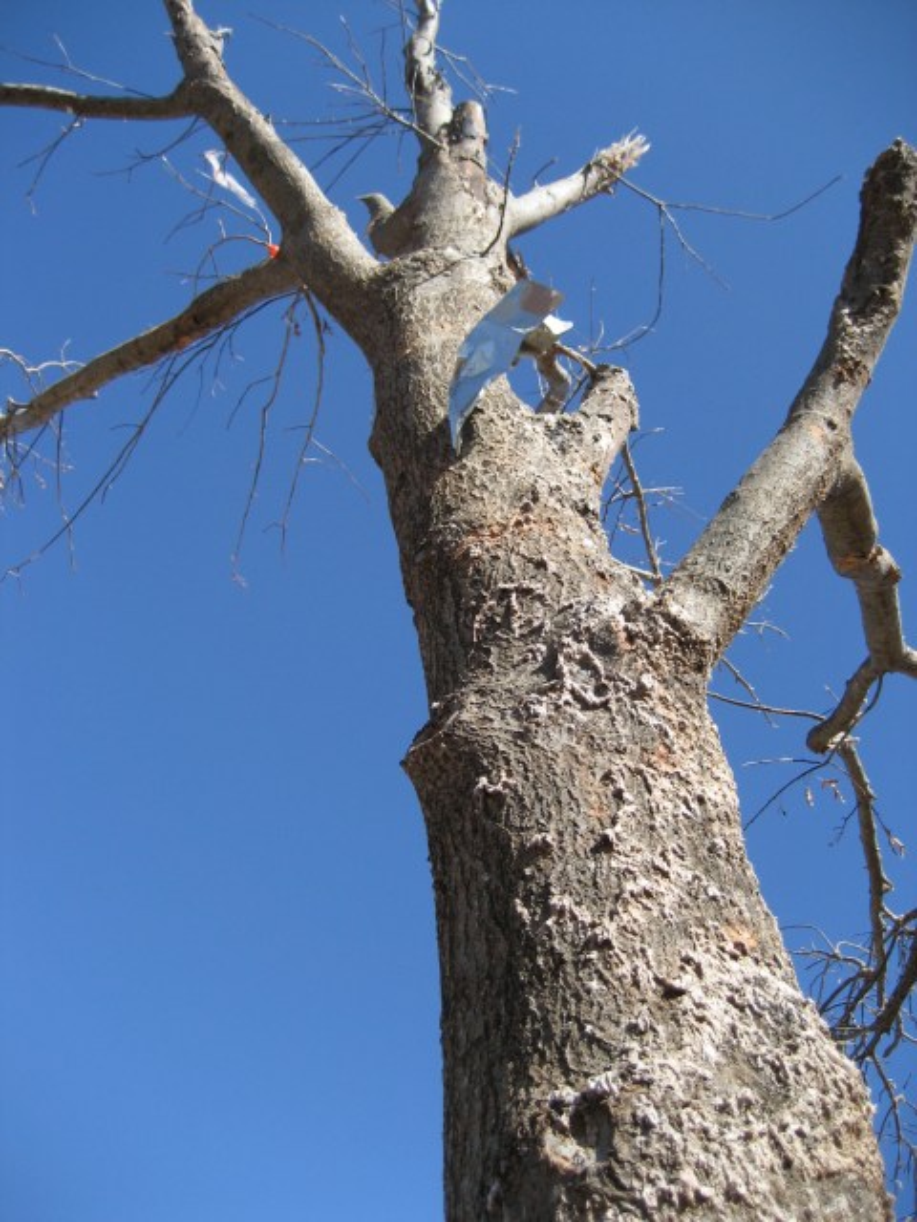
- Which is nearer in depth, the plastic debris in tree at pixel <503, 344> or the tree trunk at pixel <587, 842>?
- Looks like the tree trunk.
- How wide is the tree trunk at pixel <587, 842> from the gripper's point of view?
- The tree trunk at pixel <587, 842>: about 54.1 centimetres.
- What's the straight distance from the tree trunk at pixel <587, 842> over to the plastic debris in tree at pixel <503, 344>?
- approx 131.0 centimetres
